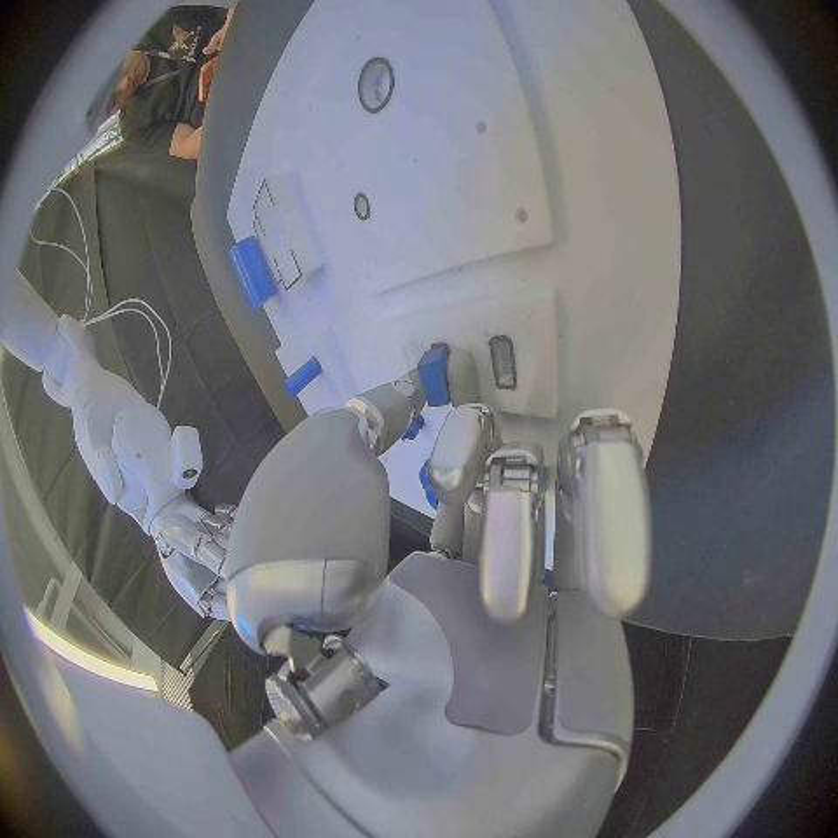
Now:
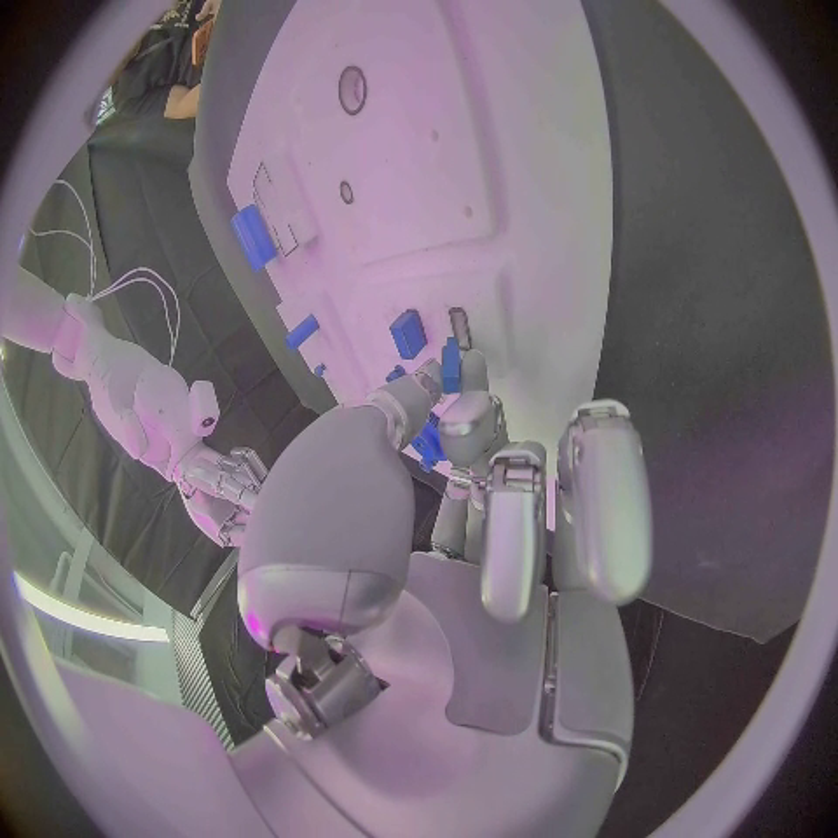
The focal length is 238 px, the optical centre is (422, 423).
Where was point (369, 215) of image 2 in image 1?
[389, 230]
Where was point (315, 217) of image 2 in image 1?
[321, 242]
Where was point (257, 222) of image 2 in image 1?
[256, 255]
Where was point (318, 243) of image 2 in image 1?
[324, 274]
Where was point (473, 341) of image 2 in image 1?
[520, 376]
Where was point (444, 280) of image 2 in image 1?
[484, 304]
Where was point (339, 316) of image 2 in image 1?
[346, 358]
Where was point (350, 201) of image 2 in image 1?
[365, 217]
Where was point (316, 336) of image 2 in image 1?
[318, 381]
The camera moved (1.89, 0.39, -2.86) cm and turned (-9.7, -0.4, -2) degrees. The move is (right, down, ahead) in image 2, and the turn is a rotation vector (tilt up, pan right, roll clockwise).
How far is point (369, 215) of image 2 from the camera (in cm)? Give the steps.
In image 1: (389, 230)
Lens distortion: too large to triangulate
Estimated depth ≈ 11.9 cm
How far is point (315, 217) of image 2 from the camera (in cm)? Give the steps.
In image 1: (321, 242)
Lens distortion: too large to triangulate
Estimated depth ≈ 15.1 cm
